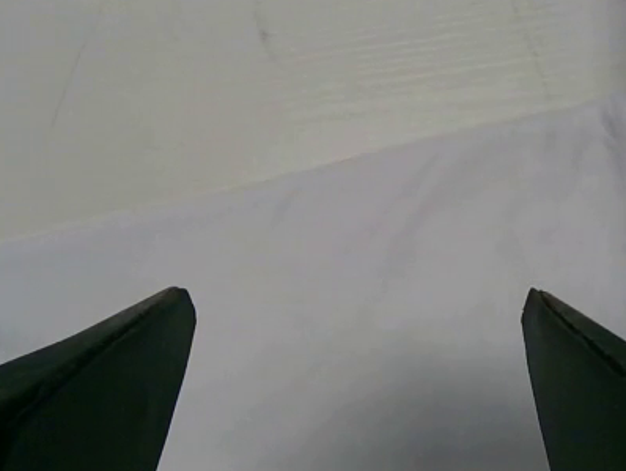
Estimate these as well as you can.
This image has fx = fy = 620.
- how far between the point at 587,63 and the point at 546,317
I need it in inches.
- 7.1 inches
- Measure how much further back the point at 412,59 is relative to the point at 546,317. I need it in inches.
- 6.3 inches
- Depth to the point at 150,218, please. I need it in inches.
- 12.1 inches
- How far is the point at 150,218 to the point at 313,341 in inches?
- 4.0 inches
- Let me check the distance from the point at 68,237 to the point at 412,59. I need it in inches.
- 7.5 inches
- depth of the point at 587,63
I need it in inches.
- 10.3 inches
